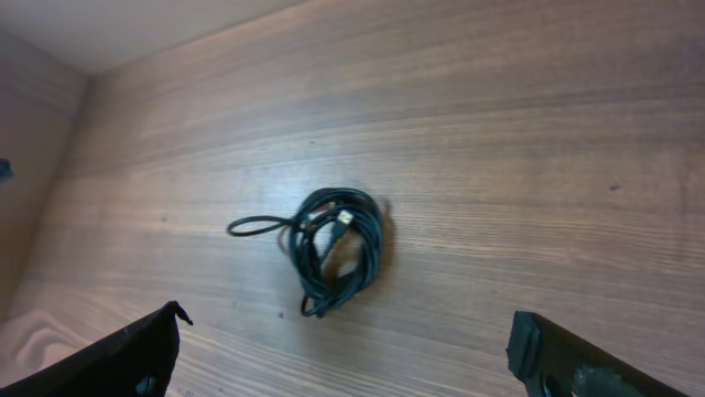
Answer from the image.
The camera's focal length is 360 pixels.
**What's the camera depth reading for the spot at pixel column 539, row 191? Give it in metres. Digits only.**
0.329

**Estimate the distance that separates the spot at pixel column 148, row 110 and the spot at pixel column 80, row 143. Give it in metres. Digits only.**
0.245

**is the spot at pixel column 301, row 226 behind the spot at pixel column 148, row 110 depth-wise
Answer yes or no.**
No

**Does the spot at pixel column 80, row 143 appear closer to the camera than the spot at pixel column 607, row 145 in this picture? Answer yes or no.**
No

